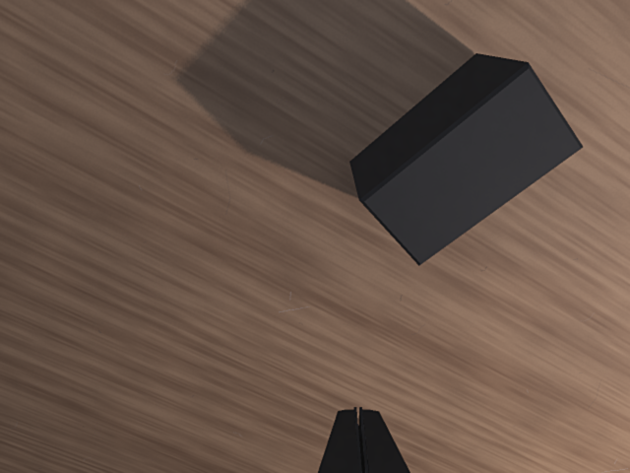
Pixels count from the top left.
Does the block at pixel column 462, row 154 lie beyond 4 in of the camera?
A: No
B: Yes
B
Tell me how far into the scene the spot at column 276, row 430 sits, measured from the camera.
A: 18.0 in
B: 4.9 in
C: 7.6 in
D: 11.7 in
D
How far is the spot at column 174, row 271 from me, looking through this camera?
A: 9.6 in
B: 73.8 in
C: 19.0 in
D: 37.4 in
A
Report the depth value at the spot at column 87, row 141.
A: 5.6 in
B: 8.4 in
B
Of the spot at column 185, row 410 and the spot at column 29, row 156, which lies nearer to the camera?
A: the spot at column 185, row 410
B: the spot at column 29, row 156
B
